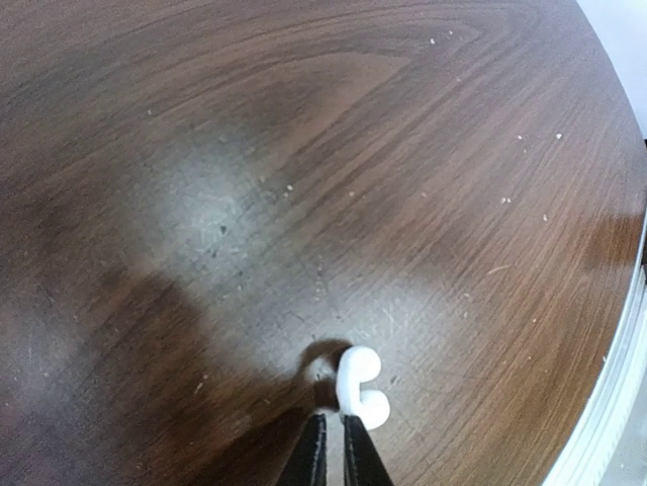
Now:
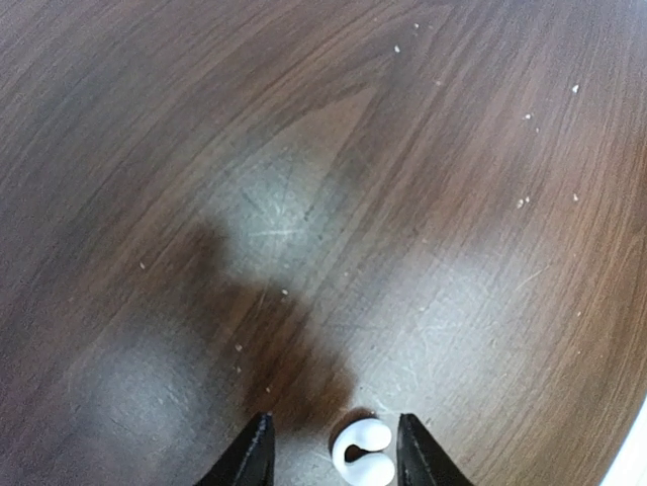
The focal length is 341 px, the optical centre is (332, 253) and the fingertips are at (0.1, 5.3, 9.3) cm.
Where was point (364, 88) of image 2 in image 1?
[401, 55]
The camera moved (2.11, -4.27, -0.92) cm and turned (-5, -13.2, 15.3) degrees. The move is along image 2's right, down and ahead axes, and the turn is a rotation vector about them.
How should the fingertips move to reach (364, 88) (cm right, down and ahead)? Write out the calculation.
Same point in image 1: (401, 55)
Lens distortion: too large to triangulate
Depth ≈ 12.9 cm
Right of the camera ≈ 1.3 cm
Down from the camera ≈ -6.8 cm
Offset = (right, down, depth) − fingertips = (1.3, -6.8, 12.9) − (0.1, 5.3, 9.3) = (1.2, -12.1, 3.6) cm
Between the fingers? no
